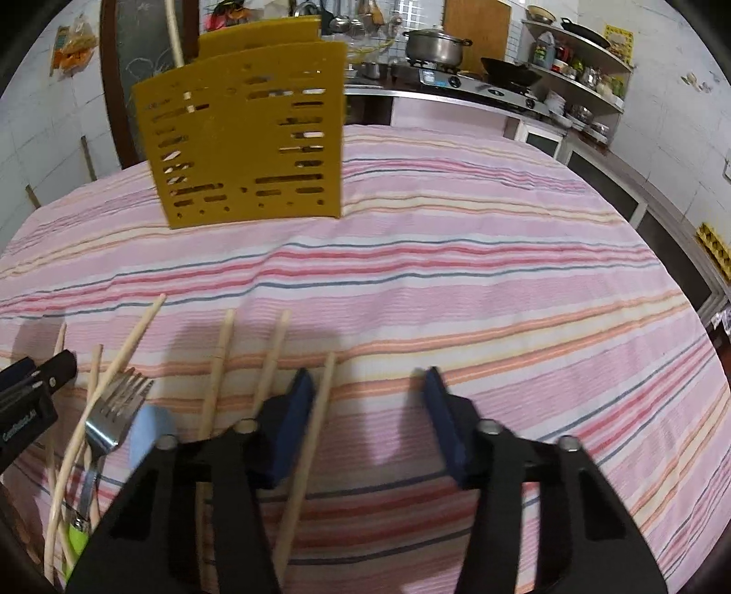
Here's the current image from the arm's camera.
distance camera the point at (403, 314)
Options: 14 centimeters | 38 centimeters | 9 centimeters | 24 centimeters
14 centimeters
From the point at (403, 314), how far is the point at (379, 120)?
Options: 142 centimeters | 100 centimeters
100 centimeters
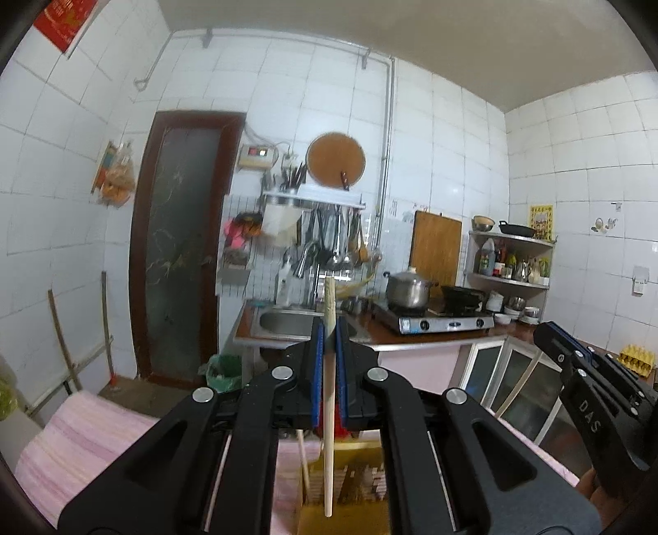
distance camera the point at (296, 287)
Options: 290 centimeters | 70 centimeters | 142 centimeters | 591 centimeters
142 centimeters
From the point at (395, 363), how far is the point at (377, 226)?
Options: 83 centimeters | 58 centimeters
83 centimeters
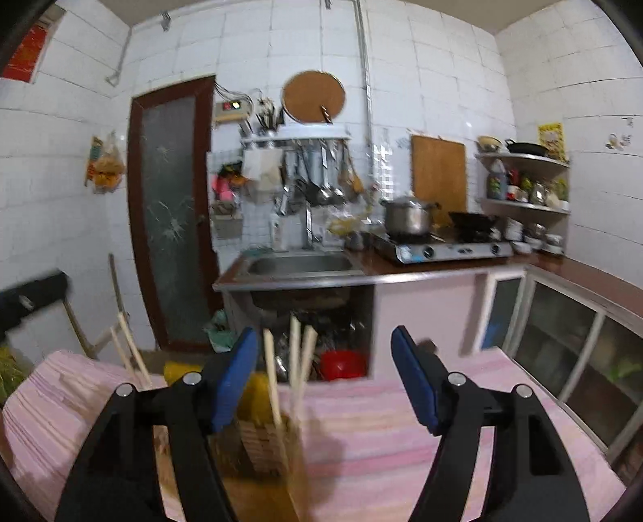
distance camera the point at (231, 193)
Options: 202 centimeters | 130 centimeters
130 centimeters
From the point at (231, 193), how far is the point at (331, 193)?
Options: 12 centimeters | 25 centimeters | 121 centimeters | 55 centimeters
55 centimeters
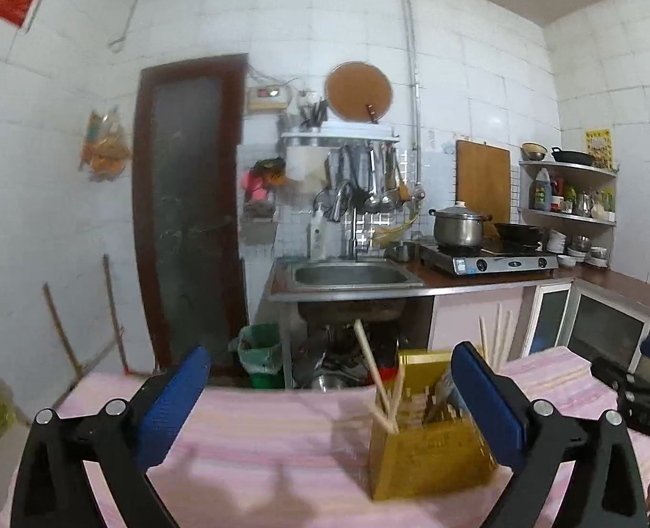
distance camera the point at (482, 312)
Options: 507 centimeters | 115 centimeters | 1063 centimeters | 242 centimeters
115 centimeters
From the point at (482, 312), how far is the point at (488, 209)?
Options: 32 centimeters | 49 centimeters | 75 centimeters
75 centimeters
